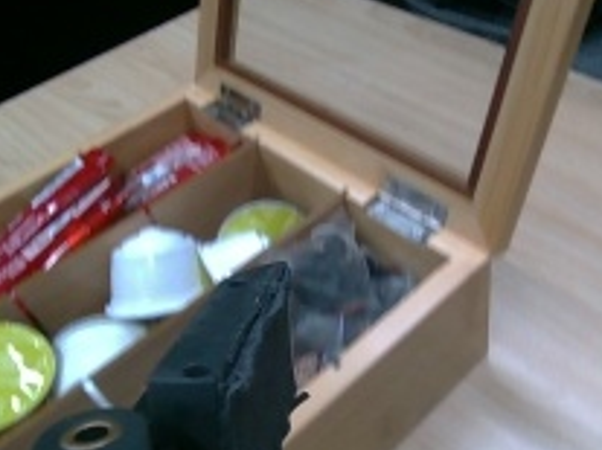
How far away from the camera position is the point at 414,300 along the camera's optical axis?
25.0cm

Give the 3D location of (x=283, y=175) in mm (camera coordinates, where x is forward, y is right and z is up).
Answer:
(338, -8, 25)

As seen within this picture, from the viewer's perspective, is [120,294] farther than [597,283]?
No

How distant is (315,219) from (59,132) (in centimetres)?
30.9

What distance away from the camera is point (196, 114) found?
389 mm

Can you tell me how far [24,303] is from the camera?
30.6 cm

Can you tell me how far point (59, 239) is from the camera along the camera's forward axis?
33.2 centimetres

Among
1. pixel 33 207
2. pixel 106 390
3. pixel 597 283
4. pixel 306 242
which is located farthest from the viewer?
pixel 33 207

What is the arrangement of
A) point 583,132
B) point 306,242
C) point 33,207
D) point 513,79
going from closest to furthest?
1. point 513,79
2. point 306,242
3. point 33,207
4. point 583,132

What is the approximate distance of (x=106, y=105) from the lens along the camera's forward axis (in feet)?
1.79

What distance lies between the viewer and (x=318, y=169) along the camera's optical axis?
317 millimetres

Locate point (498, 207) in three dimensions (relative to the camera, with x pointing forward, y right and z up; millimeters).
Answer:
(256, 83, 7)

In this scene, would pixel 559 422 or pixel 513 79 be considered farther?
pixel 559 422

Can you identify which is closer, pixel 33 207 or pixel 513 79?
pixel 513 79

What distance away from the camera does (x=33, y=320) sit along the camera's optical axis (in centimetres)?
31.1

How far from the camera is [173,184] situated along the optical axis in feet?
1.18

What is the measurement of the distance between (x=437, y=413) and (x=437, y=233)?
8.8 centimetres

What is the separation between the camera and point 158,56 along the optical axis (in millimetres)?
592

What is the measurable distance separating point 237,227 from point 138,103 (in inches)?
10.07

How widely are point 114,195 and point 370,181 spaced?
13.1 cm

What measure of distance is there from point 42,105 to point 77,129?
58 mm

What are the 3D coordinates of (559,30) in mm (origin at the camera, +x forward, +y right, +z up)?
(221, 94, 71)

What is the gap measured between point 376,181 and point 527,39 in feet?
0.33
